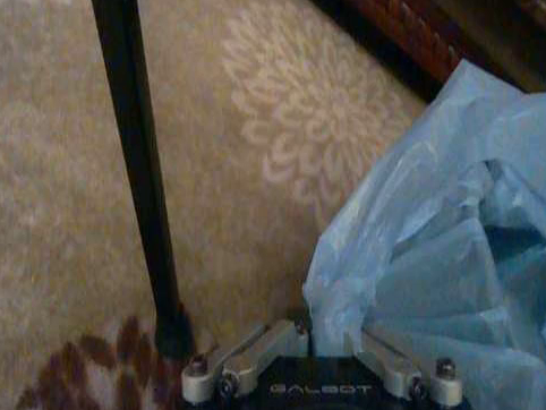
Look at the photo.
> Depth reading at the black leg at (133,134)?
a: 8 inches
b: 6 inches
a
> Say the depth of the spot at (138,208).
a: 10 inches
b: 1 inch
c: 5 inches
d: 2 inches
a
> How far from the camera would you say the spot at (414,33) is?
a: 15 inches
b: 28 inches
b
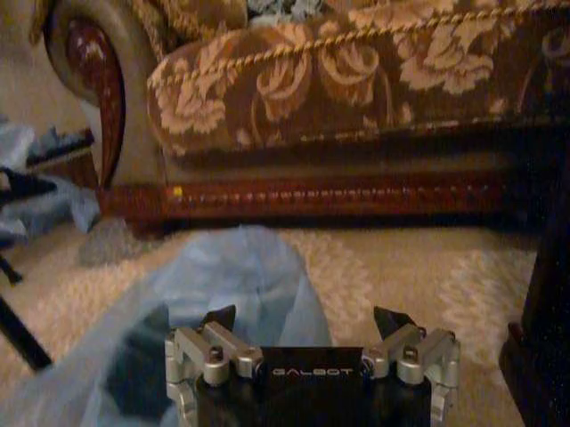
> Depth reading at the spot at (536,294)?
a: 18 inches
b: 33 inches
a
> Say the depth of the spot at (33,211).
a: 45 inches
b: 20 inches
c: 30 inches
a
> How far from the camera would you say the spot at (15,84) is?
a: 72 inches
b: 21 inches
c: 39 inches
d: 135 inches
a
